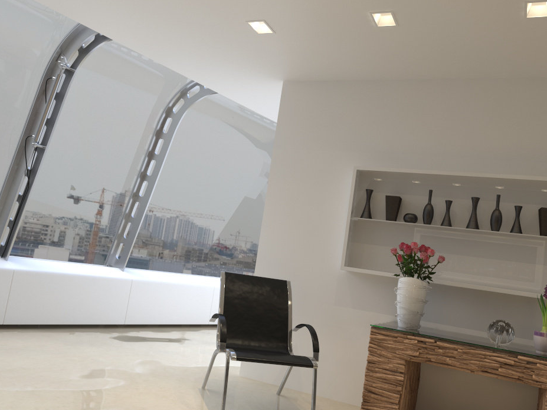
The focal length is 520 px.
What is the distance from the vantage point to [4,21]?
5.03 m

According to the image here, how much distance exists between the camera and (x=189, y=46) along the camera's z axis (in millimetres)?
4721

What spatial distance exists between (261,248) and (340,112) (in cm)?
150

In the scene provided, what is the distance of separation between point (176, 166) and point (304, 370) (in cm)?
369

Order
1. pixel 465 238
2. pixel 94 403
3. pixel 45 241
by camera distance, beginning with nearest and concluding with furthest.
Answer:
1. pixel 94 403
2. pixel 465 238
3. pixel 45 241

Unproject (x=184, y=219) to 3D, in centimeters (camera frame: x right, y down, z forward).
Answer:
(-132, 21, 773)

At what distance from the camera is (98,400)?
354 cm

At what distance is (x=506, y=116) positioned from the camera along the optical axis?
434 cm

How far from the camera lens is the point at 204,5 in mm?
3892

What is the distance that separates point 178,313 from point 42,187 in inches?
101

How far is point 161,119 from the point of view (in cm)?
682

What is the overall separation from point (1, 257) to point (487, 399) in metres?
4.95

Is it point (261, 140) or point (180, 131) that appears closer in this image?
point (180, 131)

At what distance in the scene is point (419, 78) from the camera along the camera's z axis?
15.3 ft

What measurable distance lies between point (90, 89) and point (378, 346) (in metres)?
4.34

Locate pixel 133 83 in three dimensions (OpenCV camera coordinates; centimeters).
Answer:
(-168, -147, 628)

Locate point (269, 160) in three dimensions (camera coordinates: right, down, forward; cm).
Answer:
(-6, -74, 867)

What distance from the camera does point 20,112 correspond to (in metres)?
5.53

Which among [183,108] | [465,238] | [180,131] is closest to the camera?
[465,238]

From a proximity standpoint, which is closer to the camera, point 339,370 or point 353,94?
point 339,370

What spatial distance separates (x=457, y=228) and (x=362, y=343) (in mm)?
1269

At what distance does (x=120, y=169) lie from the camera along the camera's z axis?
6.65 meters

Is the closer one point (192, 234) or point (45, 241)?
point (45, 241)
